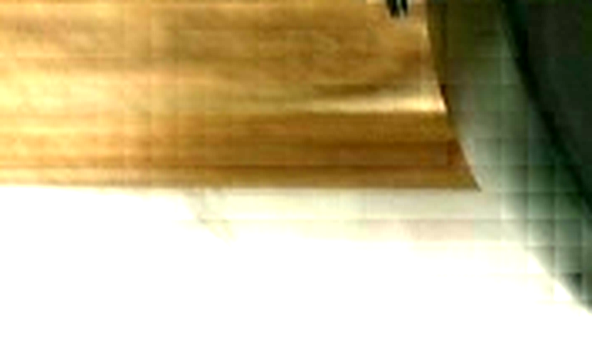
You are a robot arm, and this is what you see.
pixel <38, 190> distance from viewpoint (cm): 35.5
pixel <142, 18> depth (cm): 35.8
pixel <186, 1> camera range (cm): 36.0
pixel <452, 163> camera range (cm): 35.8
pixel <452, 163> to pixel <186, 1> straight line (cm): 10.7
